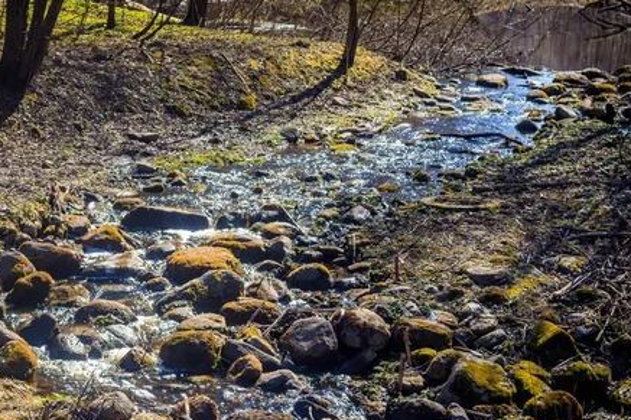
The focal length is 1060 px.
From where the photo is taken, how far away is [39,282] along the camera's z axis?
8796 millimetres

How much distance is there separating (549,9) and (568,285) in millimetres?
21895

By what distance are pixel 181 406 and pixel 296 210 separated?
4909 mm

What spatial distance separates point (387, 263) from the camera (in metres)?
9.98

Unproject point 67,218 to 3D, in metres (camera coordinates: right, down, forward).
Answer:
(-2.47, 0.09, 10.45)

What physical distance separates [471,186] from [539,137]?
296 centimetres

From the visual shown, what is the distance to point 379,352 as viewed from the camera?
8122 millimetres

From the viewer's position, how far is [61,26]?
1607 cm

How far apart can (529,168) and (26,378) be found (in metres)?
7.61

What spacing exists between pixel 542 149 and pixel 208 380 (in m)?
7.71

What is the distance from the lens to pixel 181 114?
14475mm

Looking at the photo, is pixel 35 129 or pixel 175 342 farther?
pixel 35 129

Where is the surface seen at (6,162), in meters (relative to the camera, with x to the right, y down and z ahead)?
(-3.36, -0.52, 11.42)

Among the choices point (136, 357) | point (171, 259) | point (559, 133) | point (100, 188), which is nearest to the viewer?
point (136, 357)

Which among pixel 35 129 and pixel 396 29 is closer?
pixel 35 129

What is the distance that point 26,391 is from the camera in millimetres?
6977

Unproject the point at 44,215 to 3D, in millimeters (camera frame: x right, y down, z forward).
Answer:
(-2687, 57, 10398)

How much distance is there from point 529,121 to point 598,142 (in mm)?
1661

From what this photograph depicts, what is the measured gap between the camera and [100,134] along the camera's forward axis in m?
13.1

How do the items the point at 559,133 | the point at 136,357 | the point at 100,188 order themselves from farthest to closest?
the point at 559,133 → the point at 100,188 → the point at 136,357

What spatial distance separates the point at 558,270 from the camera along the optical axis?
9682mm

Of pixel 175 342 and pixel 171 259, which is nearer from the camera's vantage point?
pixel 175 342

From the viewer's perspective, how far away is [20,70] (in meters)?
13.0
